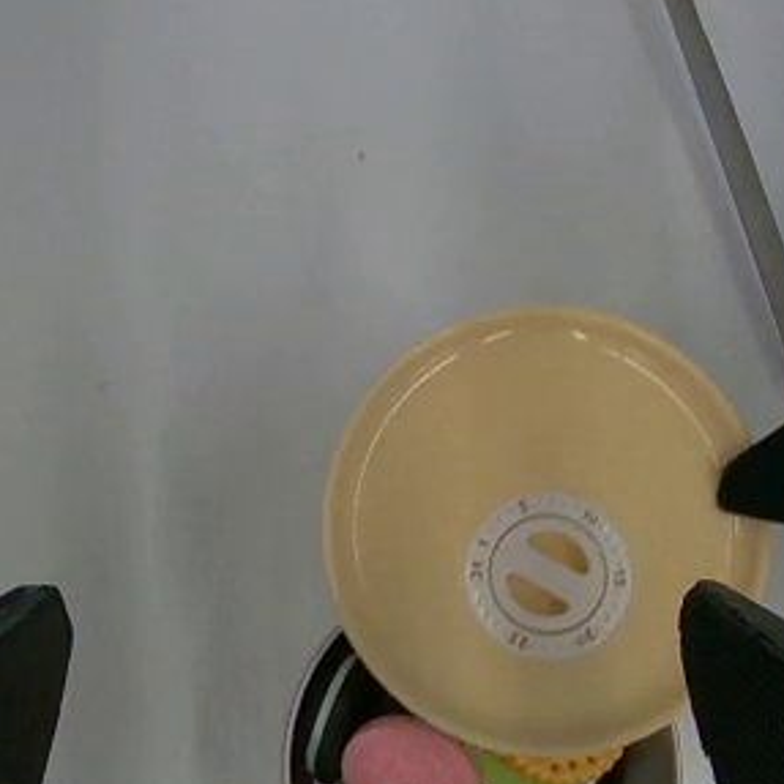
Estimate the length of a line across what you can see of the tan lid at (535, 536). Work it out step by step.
Actual size ≈ 11.5 cm
Edges: (418, 715), (663, 343)
Size in pixels = √((663 − 418)² + (715 − 343)²) = 445 px
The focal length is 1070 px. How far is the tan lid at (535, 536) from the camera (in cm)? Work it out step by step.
Distance = focal length × actual size ÷ size in pixels = 1070 × 11.5 ÷ 445 = 27.7 cm
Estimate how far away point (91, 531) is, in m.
0.379
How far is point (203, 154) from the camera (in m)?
0.414
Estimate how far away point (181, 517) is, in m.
0.382
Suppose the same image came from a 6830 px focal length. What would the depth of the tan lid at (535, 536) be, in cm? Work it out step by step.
Distance = focal length × actual size ÷ size in pixels = 6830 × 11.5 ÷ 445 = 176.5 cm
